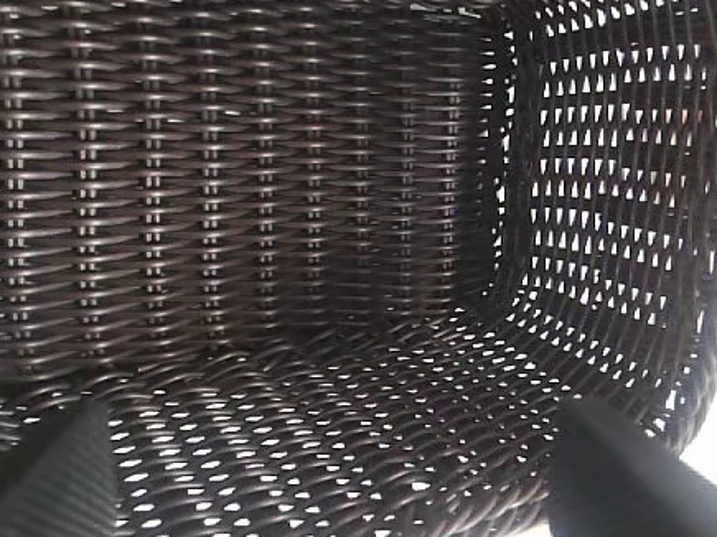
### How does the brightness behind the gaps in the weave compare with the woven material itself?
The light showing through the gaps is far brighter than the dark woven material.

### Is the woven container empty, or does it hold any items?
It is empty.

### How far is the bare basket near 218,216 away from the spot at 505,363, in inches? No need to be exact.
5

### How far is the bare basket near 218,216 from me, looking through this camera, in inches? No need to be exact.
11

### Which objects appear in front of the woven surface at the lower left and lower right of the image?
Two dark gripper fingers

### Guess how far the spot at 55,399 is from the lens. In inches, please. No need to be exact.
10

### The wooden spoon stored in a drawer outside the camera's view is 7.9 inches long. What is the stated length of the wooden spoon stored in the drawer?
7.9 inches

